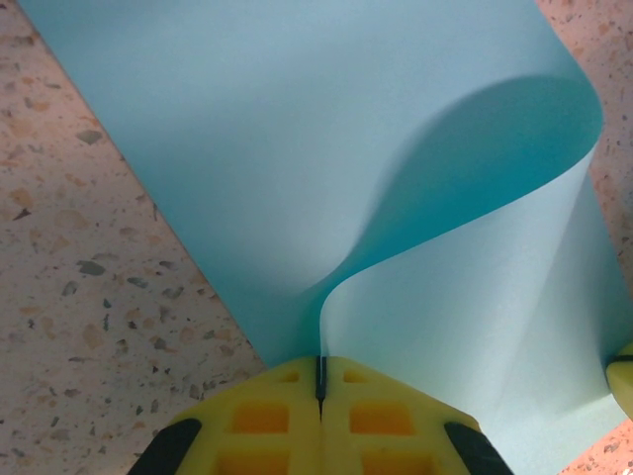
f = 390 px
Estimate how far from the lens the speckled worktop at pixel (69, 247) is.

0.077 meters.

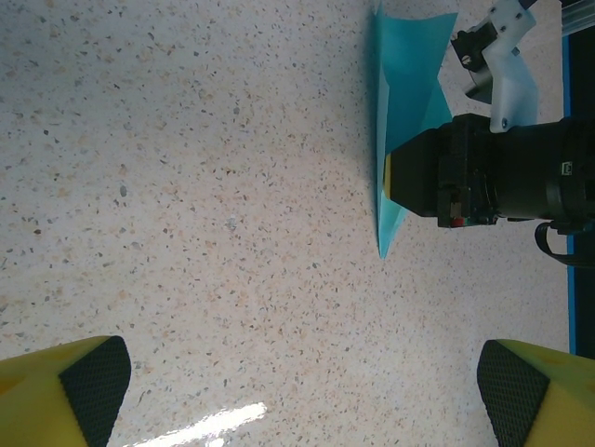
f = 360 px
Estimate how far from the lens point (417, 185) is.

0.249 meters.

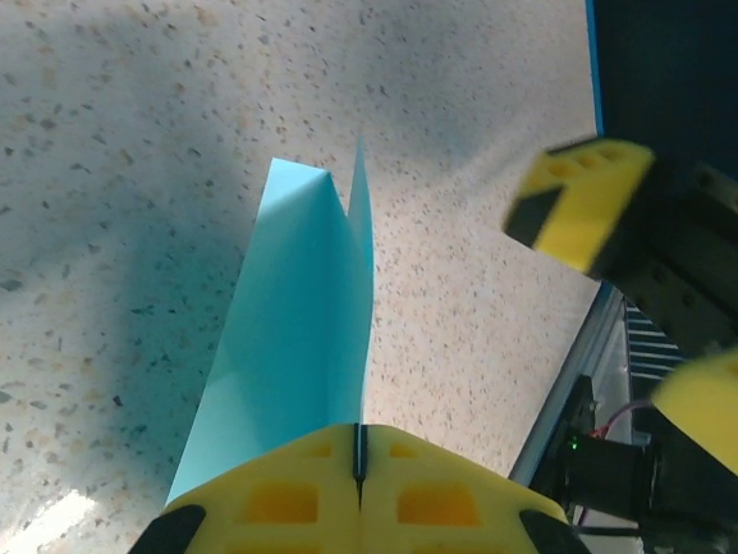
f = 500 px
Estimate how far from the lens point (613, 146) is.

0.203 meters.

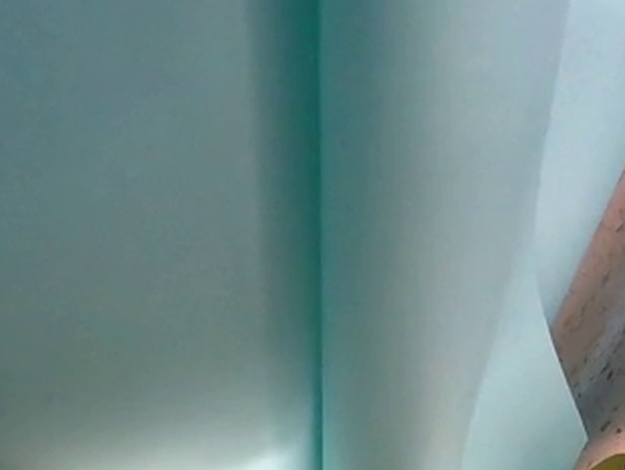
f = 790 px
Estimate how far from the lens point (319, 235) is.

0.080 meters.

